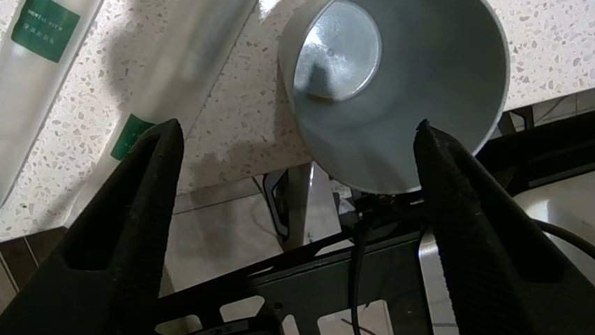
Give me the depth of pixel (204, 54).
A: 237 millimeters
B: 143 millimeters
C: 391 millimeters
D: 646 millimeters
A
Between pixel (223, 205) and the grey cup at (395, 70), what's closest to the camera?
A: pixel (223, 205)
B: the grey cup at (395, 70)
B
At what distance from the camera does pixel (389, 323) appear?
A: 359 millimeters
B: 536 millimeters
A
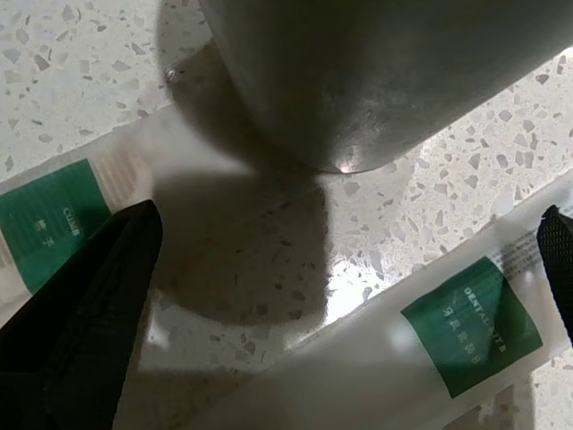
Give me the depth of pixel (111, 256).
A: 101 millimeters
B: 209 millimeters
A
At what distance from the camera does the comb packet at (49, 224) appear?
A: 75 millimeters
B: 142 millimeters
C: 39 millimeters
B
